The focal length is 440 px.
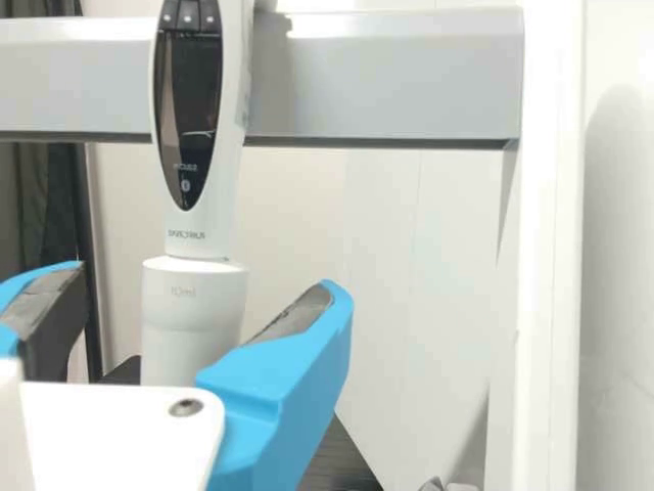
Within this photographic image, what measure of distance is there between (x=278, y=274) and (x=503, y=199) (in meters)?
0.846

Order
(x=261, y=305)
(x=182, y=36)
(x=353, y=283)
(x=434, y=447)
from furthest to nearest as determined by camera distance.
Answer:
(x=261, y=305), (x=353, y=283), (x=434, y=447), (x=182, y=36)

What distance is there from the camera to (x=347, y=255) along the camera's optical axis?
45.7 centimetres

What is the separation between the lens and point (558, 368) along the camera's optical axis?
152 mm

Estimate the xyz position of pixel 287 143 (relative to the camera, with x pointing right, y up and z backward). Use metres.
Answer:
(-0.018, 0.043, -0.187)

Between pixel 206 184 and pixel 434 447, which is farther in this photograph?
pixel 434 447

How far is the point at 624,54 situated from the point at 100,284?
112.6 cm

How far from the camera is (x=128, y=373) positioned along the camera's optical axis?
2.701 feet

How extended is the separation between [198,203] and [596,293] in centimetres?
17.2

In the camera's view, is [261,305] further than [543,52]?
Yes

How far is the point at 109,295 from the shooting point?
1072 millimetres

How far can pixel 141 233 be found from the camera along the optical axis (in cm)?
103.6

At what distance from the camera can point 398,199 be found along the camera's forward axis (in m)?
0.354

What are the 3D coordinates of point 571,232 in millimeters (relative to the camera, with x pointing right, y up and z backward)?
(82, 4, -153)

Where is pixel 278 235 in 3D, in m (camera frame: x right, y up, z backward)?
(-0.118, 0.020, -0.989)

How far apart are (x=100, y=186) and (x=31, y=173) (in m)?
0.133

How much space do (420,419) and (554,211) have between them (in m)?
0.219

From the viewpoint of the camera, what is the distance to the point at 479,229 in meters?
0.259

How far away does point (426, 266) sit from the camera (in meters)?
0.315

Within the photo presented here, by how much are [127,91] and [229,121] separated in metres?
0.067

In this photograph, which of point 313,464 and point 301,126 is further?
point 313,464

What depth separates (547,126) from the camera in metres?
0.157

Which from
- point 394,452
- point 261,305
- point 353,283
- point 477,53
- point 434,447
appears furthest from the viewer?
point 261,305
